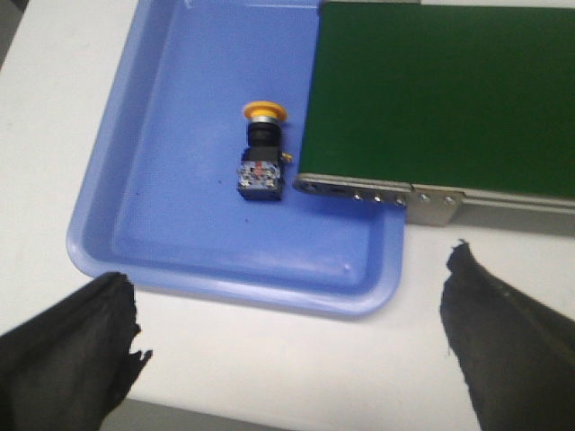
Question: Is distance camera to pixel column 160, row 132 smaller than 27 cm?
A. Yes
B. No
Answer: B. No

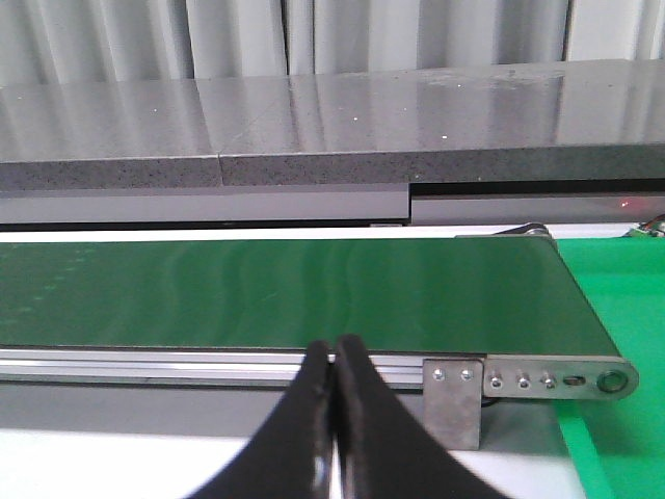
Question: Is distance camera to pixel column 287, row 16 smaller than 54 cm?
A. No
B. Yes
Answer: A. No

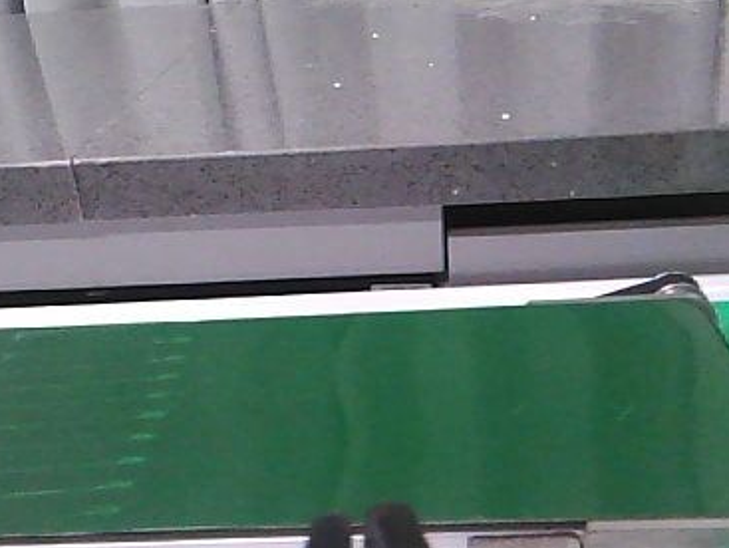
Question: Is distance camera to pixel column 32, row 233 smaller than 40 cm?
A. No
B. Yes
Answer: A. No

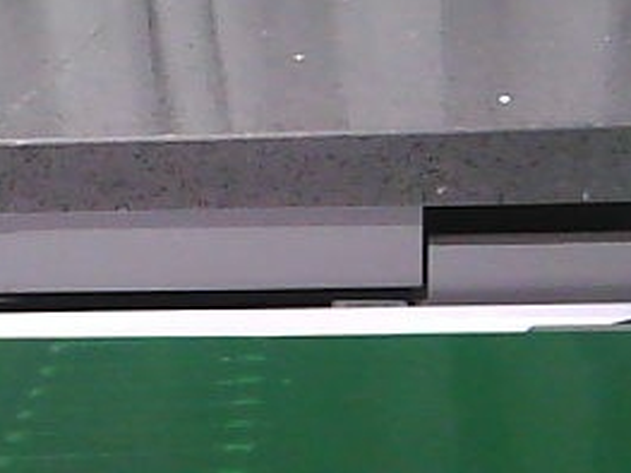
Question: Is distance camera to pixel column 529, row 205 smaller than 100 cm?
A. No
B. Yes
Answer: B. Yes

